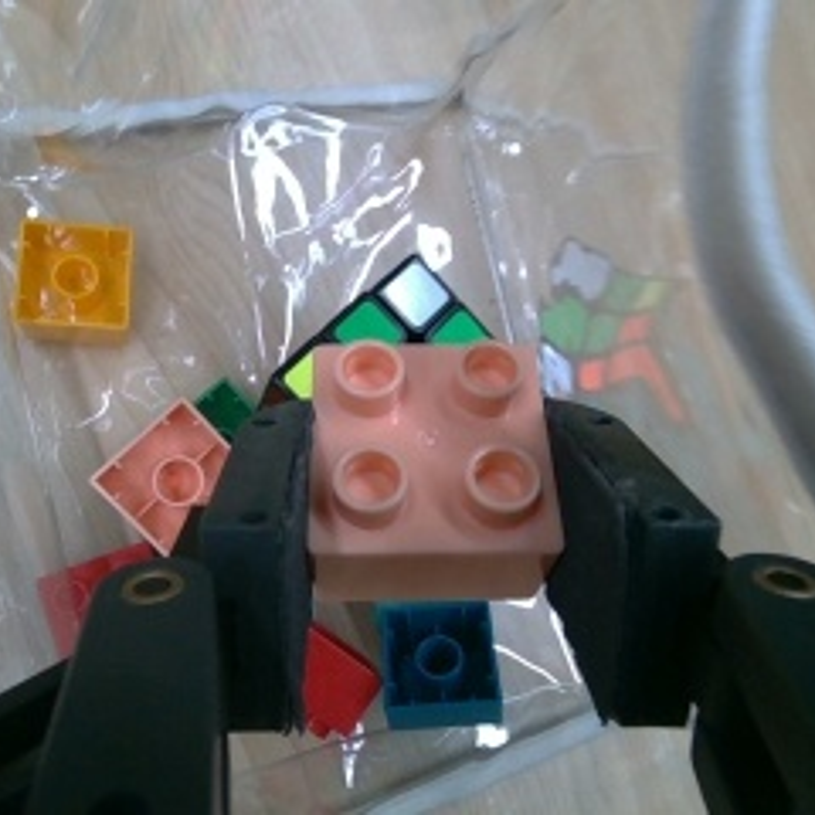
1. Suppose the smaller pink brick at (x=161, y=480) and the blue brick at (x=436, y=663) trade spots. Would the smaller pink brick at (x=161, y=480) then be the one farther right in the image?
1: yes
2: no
1
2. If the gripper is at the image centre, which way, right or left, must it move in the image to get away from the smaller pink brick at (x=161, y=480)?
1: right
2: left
1
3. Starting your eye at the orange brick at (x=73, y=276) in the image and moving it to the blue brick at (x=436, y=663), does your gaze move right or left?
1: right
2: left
1
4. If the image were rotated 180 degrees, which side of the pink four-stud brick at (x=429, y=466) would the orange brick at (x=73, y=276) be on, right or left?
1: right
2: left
1
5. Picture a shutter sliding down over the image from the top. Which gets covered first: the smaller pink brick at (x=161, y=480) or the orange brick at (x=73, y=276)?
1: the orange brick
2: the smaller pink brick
1
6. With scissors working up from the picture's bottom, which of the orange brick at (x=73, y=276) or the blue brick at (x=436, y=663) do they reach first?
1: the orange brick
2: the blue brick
2
